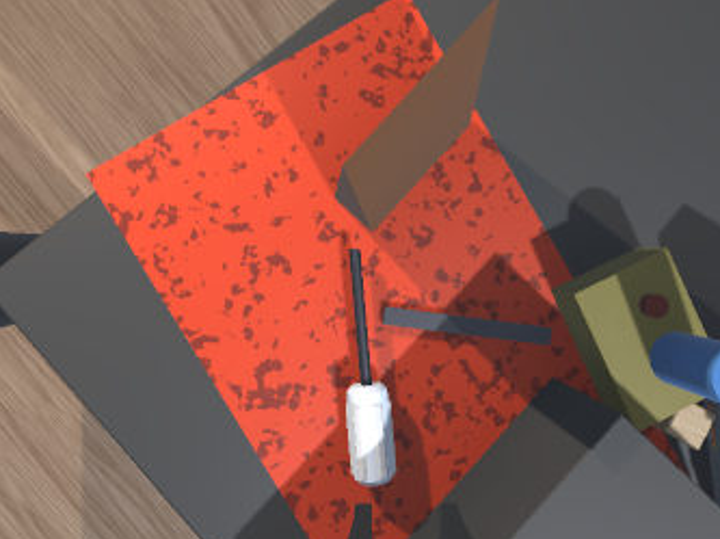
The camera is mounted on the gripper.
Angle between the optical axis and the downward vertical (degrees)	3
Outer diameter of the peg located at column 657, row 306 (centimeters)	1.3
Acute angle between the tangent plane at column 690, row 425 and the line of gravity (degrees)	90
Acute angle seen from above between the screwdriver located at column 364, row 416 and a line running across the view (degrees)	85
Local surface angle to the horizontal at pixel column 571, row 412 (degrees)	90
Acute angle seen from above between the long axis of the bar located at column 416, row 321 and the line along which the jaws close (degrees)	7
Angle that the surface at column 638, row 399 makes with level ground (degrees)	1
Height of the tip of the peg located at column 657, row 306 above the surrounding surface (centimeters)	0.8
